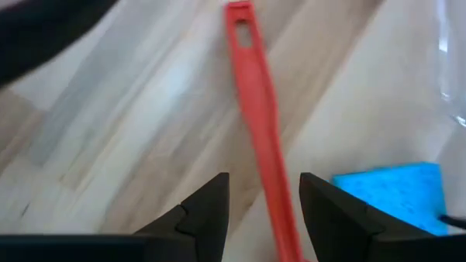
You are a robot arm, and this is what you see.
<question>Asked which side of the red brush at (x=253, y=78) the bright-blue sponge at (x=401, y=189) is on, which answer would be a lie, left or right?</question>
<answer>left</answer>
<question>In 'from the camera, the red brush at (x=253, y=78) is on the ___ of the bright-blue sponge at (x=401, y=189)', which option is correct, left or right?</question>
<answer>left</answer>
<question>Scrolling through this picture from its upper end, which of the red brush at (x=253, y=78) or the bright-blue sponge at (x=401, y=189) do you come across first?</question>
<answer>the red brush</answer>
